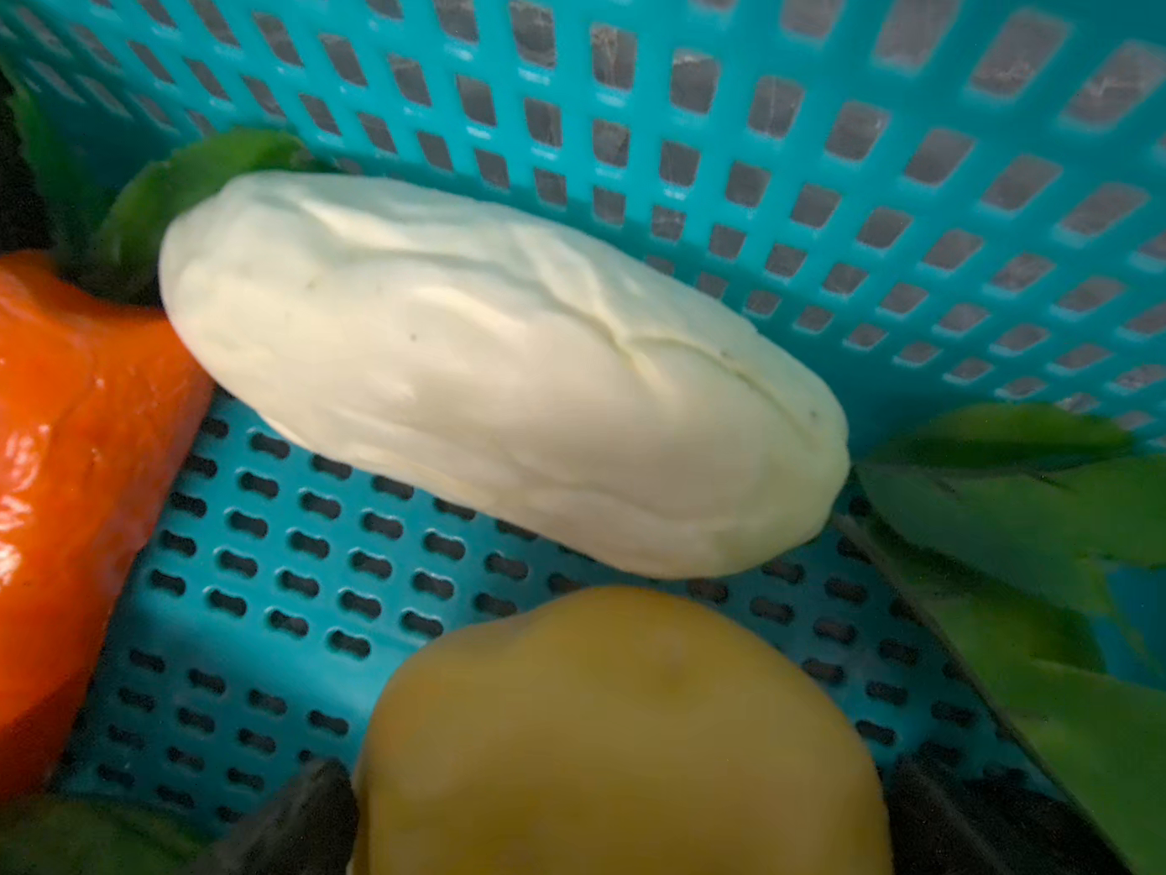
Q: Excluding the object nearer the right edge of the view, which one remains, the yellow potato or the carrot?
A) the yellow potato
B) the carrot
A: B
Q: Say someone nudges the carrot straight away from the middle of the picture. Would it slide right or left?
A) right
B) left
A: B
